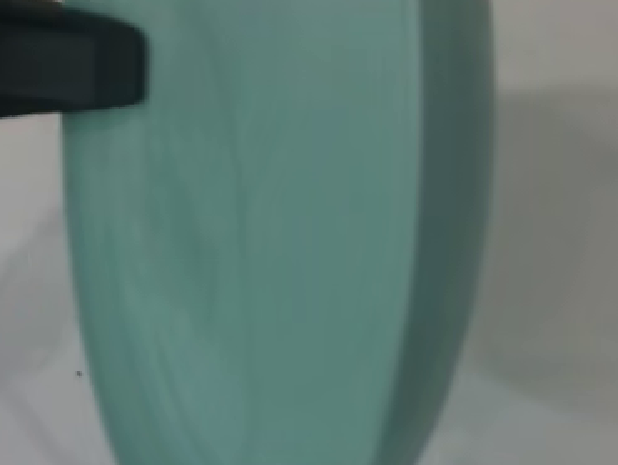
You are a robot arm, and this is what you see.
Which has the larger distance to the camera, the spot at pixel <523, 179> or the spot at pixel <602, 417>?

The spot at pixel <523, 179>

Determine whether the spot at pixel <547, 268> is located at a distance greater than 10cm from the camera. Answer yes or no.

Yes

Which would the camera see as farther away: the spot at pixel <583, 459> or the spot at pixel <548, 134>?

The spot at pixel <548, 134>

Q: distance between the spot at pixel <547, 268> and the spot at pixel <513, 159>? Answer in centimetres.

About 4.8cm

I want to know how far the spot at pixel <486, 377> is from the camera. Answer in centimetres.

About 35.6cm

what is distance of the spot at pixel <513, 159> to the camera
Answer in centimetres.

About 38.7cm

